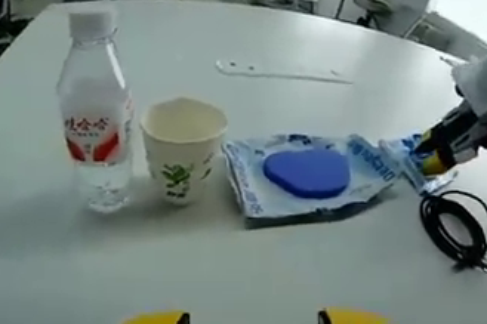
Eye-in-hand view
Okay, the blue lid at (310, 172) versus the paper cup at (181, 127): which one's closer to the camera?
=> the paper cup
